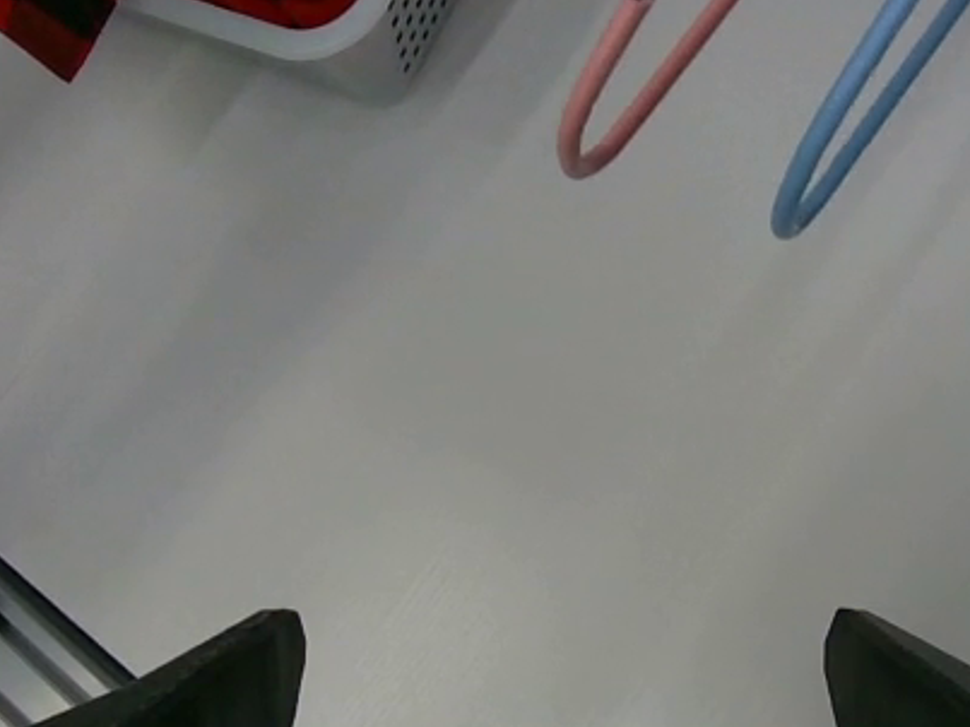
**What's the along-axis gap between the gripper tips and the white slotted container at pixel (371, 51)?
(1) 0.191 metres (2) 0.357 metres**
(2)

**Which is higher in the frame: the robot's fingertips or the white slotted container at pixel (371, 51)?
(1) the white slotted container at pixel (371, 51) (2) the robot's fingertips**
(1)

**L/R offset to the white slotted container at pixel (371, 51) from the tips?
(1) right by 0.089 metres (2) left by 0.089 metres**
(2)

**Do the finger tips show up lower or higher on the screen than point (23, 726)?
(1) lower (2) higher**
(2)

